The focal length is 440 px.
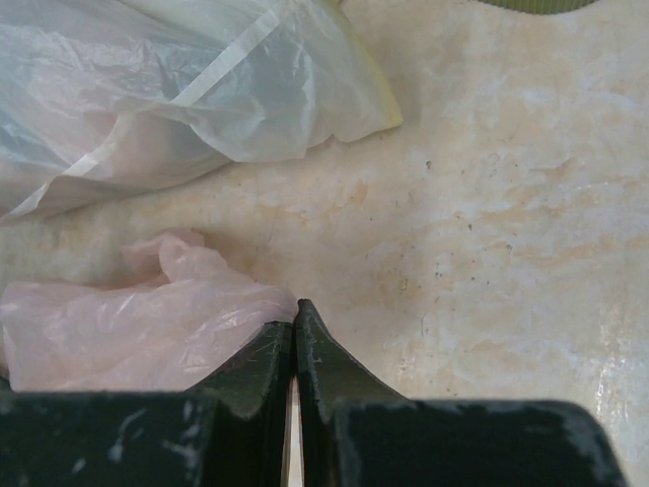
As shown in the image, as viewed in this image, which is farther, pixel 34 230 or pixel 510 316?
pixel 34 230

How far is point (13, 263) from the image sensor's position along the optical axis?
1.626ft

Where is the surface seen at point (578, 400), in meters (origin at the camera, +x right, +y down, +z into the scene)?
(0.162, 0.100, 0.284)

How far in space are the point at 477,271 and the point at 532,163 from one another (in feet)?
0.275

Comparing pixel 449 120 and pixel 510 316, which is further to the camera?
pixel 449 120

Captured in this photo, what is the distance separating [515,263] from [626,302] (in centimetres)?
6.8

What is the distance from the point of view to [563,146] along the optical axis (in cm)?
30.4

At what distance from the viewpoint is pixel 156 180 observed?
1.162 feet

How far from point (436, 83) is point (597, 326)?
205 millimetres

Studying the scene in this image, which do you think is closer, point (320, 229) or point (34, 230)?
point (320, 229)

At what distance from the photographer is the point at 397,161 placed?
0.345 metres

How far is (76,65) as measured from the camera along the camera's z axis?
243 millimetres

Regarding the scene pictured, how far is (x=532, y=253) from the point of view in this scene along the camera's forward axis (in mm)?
303

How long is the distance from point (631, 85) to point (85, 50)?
341mm

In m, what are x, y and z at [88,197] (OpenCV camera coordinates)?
(-0.216, -0.042, 0.392)

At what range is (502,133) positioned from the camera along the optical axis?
1.047 feet

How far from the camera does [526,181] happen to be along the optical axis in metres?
0.310

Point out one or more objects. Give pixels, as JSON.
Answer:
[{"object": "bag", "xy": [131, 325]}]
